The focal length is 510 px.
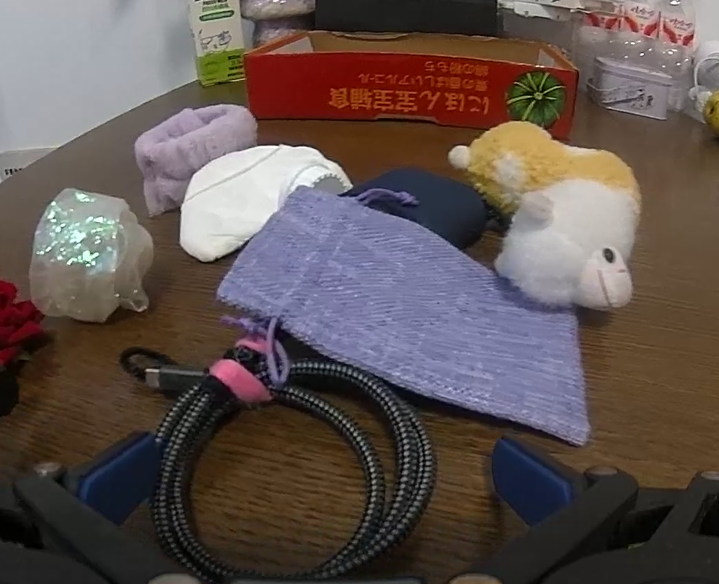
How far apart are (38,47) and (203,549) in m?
1.214

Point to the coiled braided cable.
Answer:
(298,454)

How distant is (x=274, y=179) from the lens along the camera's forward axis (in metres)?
0.309

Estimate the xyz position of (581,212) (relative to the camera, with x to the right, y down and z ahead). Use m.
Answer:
(0.097, -0.035, 0.207)

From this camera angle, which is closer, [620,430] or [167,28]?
[620,430]

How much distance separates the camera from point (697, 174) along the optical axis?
41.5 centimetres

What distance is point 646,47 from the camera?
0.602 metres

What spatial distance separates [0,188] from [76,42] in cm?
67.7

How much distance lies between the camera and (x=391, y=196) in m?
0.251

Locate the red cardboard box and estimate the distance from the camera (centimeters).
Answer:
(412, 85), 45.9 centimeters

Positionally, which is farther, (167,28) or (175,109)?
(167,28)

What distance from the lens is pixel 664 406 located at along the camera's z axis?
183mm

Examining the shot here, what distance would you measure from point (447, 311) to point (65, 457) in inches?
6.47

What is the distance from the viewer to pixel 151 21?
82.5cm

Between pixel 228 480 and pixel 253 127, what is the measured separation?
0.878 ft

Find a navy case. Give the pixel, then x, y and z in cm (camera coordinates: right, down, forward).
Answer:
(436, 212), at (3.9, -4.0, 25.7)

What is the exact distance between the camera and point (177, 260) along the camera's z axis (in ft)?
0.906

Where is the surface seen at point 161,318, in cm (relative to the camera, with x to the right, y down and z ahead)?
(-9.4, 1.2, 23.3)

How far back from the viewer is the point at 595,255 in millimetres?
202

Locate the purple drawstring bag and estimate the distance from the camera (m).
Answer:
(395, 302), 0.205 m

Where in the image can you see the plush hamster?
[560, 212]

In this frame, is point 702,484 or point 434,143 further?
point 434,143
